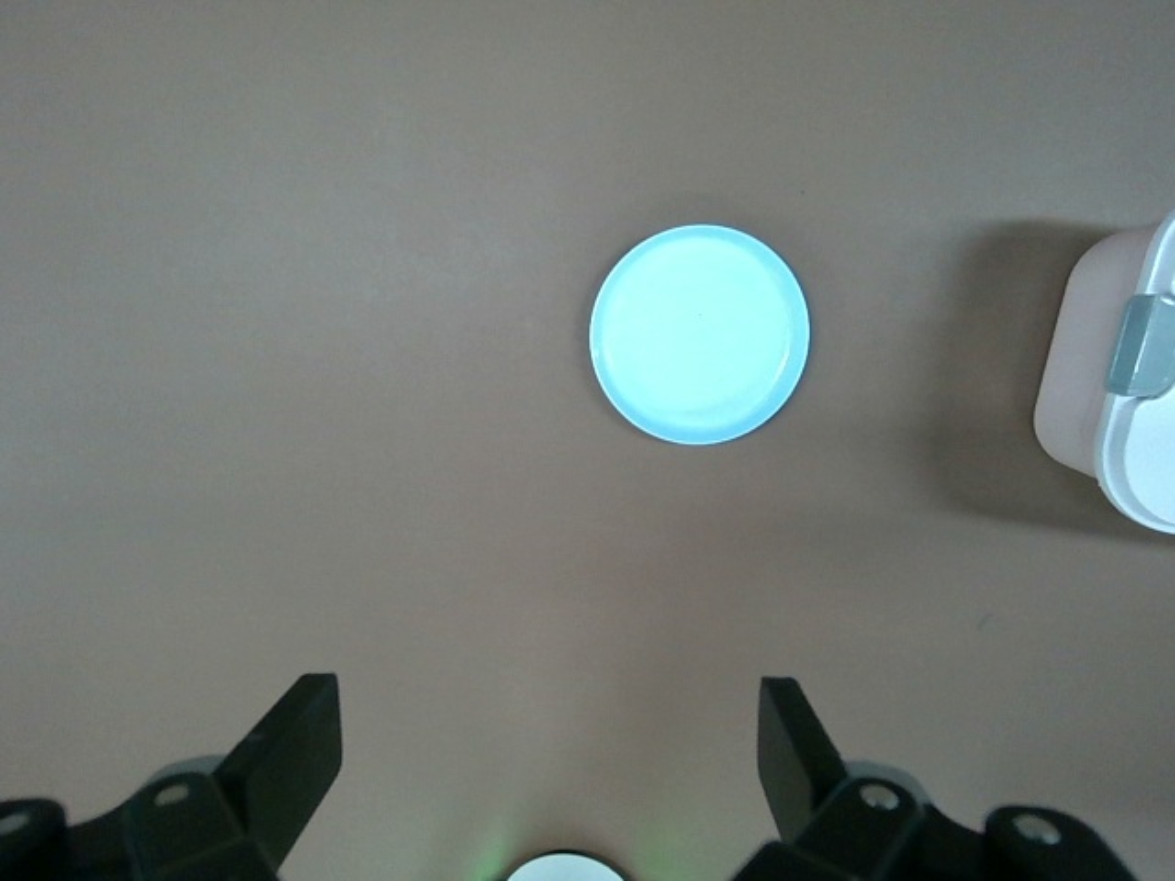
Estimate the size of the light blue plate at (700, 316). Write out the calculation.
True size ≈ 18.5 cm
Opposite edges: (590, 334), (808, 334)
Apparent size = 808 - 590 = 218 px
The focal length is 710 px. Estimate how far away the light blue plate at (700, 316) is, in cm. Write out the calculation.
Distance from the camera = focal length · true size / apparent size = 710 · 18.5 / 218 = 60.3 cm
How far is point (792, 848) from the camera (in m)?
0.087
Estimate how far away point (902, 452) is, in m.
0.629
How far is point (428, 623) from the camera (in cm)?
68.4
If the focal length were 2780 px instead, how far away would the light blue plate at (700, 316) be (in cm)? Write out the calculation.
Distance from the camera = focal length · true size / apparent size = 2780 · 18.5 / 218 = 235.9 cm
